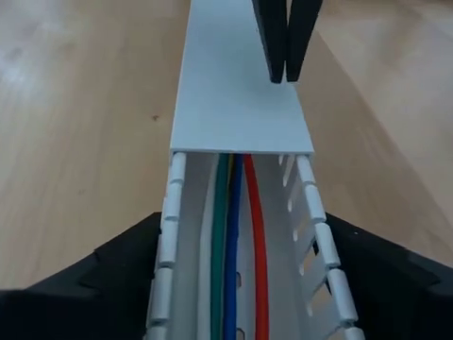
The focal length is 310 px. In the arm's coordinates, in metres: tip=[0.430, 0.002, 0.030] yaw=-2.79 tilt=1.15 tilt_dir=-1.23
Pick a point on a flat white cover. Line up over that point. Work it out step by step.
Flat white cover: pixel (236, 94)
Where the gripper would land: (239, 257)
Offset right in the image ≈ -0.002 m
Offset up in the image ≈ 0.053 m
Image right, in the arm's axes = (cos(yaw), sin(yaw)) = (cos(-2.79), sin(-2.79)) = (-0.939, -0.344)
Image up, in the arm's axes = (-sin(yaw), cos(yaw)) = (0.344, -0.939)
Move = offset right × image right + offset up × image up = -0.002 × (-0.939, -0.344) + 0.053 × (0.344, -0.939) = (0.020, -0.049) m
Goal = tip + move = (0.430, 0.002) + (0.020, -0.049) = (0.450, -0.047) m
Distance to move = √(0.020² + (-0.049)²) = 0.053 m
Lined up before moving (within 0.02 m)? 0.053 ≥ 0.02, so no
